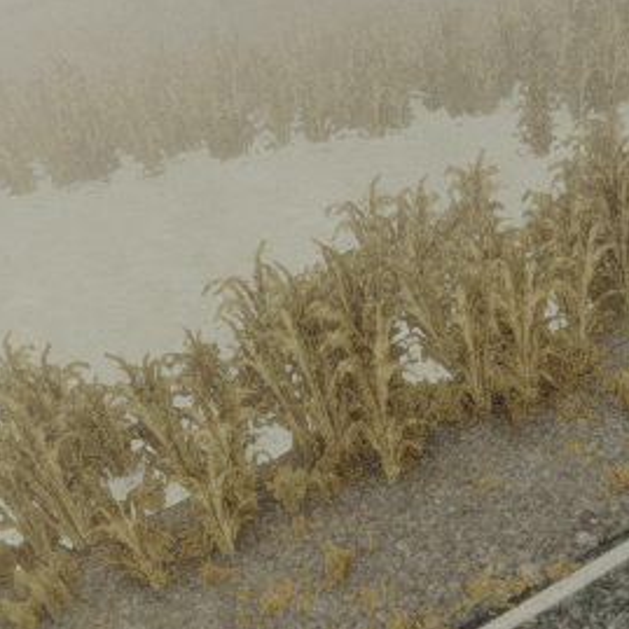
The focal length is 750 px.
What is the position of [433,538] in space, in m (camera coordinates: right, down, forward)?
(1.06, 2.00, 6.32)

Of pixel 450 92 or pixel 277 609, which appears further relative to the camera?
pixel 450 92

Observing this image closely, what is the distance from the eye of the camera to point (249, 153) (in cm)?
1950

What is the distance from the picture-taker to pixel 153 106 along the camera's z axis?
766 inches

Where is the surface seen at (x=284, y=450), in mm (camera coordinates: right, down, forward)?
(-347, 1719, 9183)

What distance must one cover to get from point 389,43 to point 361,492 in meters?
14.8

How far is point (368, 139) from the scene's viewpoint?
19.3m

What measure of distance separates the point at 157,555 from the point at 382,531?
1.98m

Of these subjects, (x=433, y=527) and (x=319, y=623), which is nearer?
(x=319, y=623)

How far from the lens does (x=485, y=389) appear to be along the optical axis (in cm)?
766

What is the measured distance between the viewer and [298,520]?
6929 mm

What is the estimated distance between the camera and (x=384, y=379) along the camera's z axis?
258 inches

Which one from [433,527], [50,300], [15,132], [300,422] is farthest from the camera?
[15,132]

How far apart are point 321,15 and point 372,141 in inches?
529

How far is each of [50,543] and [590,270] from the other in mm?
6355

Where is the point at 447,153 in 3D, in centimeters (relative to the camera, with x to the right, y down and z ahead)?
(309, -340, 1764)

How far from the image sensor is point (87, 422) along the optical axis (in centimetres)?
826

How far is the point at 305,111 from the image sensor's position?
720 inches

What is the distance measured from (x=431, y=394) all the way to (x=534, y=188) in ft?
27.8

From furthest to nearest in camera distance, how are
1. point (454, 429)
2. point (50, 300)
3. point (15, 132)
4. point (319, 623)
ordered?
point (15, 132) > point (50, 300) > point (454, 429) > point (319, 623)

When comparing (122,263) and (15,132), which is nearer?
(122,263)

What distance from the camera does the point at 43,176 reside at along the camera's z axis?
68.6ft

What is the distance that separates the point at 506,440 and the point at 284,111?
1283 cm
